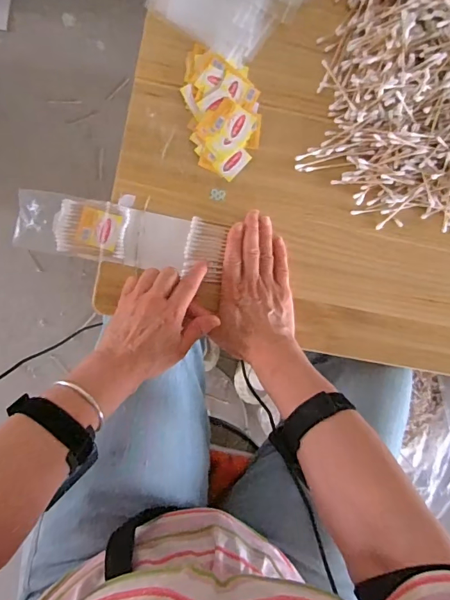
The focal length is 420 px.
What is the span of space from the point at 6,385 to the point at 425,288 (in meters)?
1.005

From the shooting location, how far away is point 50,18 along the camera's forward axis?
1.126m

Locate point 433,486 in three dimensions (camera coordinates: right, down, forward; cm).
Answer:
(47.9, 43.0, 95.8)

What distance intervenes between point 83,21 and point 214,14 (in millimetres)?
823

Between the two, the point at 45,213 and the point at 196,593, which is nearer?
the point at 196,593

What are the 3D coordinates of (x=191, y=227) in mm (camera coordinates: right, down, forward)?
(-40, -87, 502)

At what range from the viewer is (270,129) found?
1.683 feet

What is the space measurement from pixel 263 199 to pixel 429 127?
230 millimetres

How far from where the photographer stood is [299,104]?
1.709 ft

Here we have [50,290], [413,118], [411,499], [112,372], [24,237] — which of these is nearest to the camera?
[411,499]

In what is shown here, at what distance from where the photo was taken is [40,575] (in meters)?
0.433

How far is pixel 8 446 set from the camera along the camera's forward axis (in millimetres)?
321

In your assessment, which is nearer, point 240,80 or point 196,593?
point 196,593

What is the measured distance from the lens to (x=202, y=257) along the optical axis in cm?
49.9

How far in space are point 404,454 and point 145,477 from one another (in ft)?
2.637

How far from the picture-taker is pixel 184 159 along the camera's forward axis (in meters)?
0.502

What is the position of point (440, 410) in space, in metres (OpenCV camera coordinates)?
(0.547, 0.281, 1.058)

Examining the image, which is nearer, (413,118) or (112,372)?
(112,372)

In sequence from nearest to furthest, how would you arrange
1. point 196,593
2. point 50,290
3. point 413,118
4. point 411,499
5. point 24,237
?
point 196,593
point 411,499
point 24,237
point 413,118
point 50,290

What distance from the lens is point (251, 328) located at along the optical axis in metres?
0.474

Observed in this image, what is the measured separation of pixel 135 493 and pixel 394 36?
1.910 feet

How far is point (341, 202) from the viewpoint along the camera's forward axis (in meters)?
0.529

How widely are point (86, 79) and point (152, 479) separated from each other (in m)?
1.041
